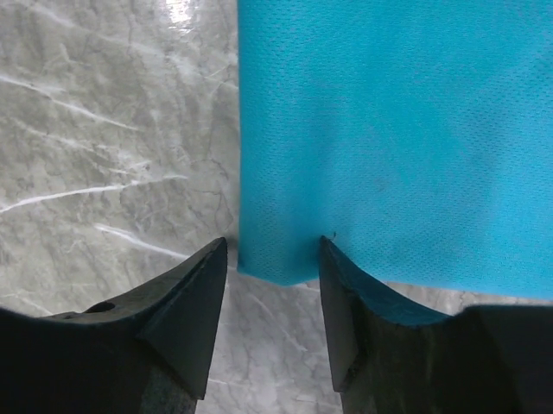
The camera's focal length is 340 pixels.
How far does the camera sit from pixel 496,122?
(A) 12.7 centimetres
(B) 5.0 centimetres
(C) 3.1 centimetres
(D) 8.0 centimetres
(A) 12.7 centimetres
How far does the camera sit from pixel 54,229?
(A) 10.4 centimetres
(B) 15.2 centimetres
(B) 15.2 centimetres
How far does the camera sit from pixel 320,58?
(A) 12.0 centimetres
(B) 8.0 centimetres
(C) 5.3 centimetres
(A) 12.0 centimetres
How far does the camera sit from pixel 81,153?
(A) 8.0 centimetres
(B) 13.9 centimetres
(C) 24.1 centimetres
(B) 13.9 centimetres
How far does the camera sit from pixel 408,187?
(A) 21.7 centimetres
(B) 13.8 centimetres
(B) 13.8 centimetres
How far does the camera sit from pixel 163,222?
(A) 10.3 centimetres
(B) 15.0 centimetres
(B) 15.0 centimetres
